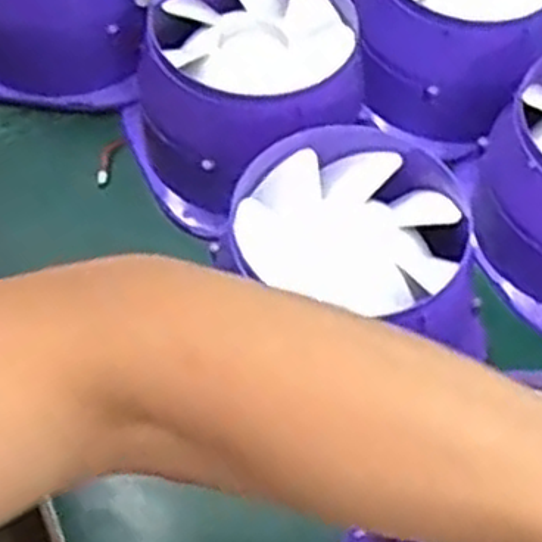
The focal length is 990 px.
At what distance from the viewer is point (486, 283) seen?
542mm

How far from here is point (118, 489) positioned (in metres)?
0.477

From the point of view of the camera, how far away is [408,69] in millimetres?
558

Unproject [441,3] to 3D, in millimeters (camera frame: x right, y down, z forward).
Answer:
(100, -157, 571)

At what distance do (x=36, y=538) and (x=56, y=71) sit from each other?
1.065 feet

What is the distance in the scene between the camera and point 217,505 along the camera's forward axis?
482 millimetres

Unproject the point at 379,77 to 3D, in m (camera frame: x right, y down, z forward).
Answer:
(0.062, -0.111, 0.563)

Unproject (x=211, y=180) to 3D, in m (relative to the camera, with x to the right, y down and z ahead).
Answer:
(-0.031, -0.049, 0.534)

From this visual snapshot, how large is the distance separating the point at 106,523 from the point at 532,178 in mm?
268

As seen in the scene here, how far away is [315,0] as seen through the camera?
549 mm

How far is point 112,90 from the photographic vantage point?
0.601 m

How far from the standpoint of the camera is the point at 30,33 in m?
0.574

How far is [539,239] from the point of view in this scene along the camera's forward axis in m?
0.511

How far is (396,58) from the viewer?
0.556 m
